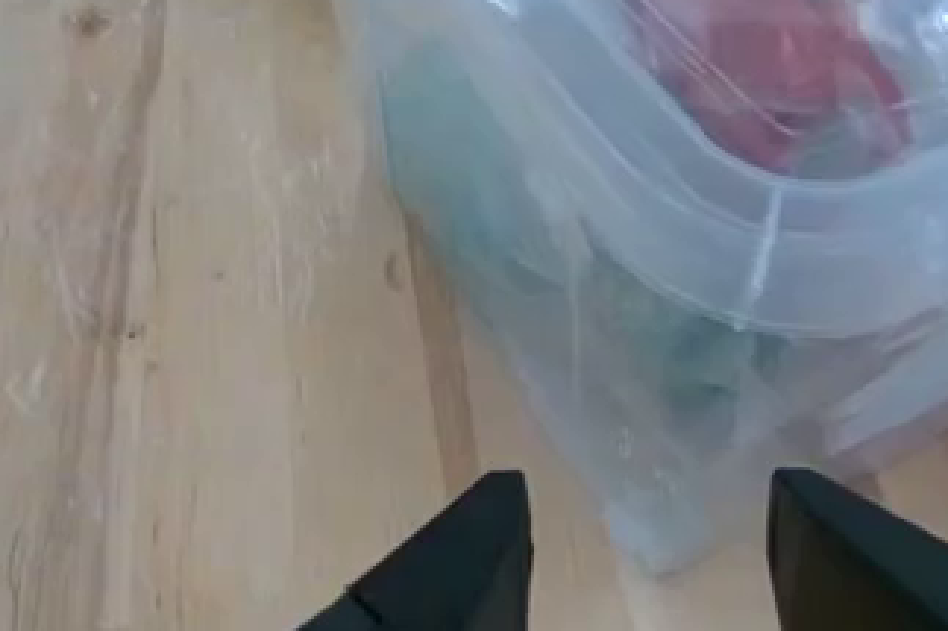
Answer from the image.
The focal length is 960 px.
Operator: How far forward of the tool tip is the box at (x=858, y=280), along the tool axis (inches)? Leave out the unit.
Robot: 2.4
